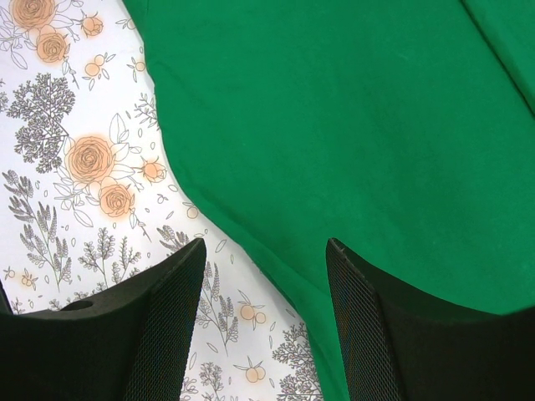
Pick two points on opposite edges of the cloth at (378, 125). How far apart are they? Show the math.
True span ≈ 25.7 cm
Edges: (207, 214), (500, 63)
Span in pixels = √((500 - 207)² + (214 - 63)²) = 330 px
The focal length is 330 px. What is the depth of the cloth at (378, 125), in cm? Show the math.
Depth = focal length · true span / span in pixels = 330 · 25.7 / 330 = 25.7 cm
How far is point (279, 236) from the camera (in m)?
0.25
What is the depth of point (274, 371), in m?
0.25
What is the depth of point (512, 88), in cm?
25.3
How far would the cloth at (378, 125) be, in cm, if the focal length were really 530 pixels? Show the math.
Depth = focal length · true span / span in pixels = 530 · 25.7 / 330 = 41.3 cm
